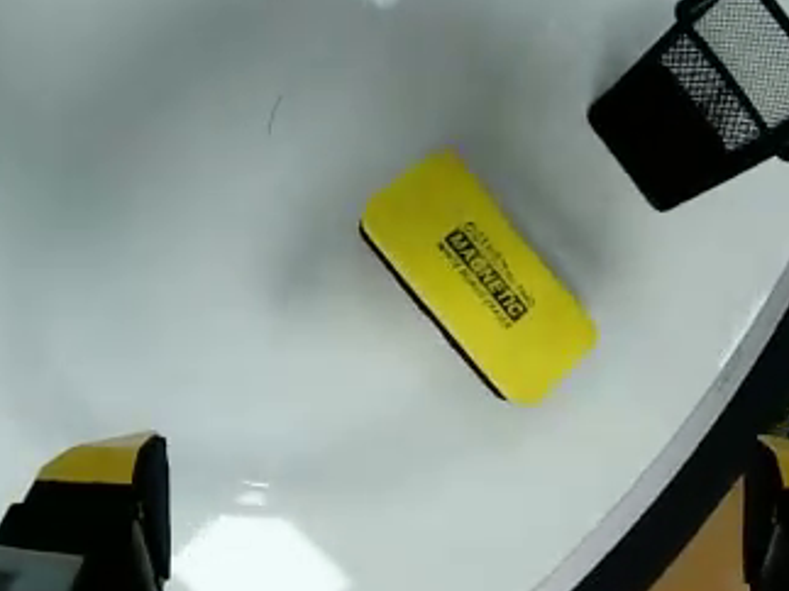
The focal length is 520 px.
Measure the width of the yellow eraser from the image.
A: 4.0in
B: 8.1in
C: 2.0in
C
The yellow eraser — how long is it?
A: 7.2in
B: 20.1in
C: 12.0in
D: 4.3in
D
